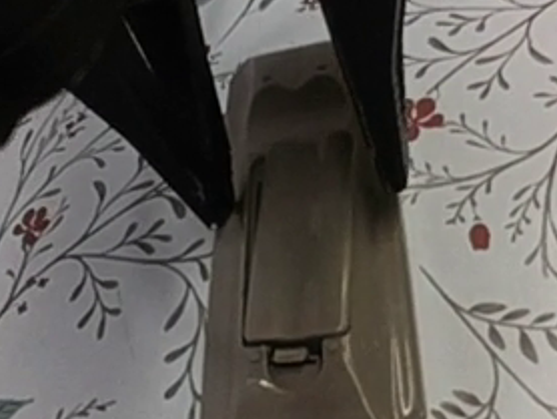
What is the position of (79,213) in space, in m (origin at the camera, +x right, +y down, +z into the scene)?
(-0.066, 0.001, 0.222)

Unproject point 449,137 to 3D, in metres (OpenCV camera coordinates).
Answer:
(0.050, -0.021, 0.196)

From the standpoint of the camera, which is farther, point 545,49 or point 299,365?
point 545,49

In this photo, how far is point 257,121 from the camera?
0.186 m

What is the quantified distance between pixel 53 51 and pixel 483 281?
0.443 ft

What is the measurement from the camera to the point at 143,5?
0.170m

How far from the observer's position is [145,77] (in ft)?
0.484

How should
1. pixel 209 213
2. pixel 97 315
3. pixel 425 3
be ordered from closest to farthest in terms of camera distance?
1. pixel 209 213
2. pixel 97 315
3. pixel 425 3

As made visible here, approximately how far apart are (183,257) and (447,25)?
0.121 m

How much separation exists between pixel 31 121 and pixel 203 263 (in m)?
0.120

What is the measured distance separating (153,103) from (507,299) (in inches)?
3.74

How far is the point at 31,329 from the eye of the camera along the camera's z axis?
0.645 ft

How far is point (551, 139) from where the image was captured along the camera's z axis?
184 mm

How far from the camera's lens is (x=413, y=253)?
0.571 feet

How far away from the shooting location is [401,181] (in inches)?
6.02

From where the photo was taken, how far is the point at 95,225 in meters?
0.216

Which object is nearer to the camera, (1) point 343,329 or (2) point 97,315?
(1) point 343,329

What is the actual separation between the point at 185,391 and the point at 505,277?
0.085 m

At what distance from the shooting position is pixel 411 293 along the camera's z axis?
0.152 metres

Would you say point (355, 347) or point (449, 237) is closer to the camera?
point (355, 347)

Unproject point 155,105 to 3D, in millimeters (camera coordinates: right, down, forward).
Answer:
(-27, -23, 149)

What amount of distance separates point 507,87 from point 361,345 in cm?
10.6

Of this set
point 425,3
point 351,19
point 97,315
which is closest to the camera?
point 351,19
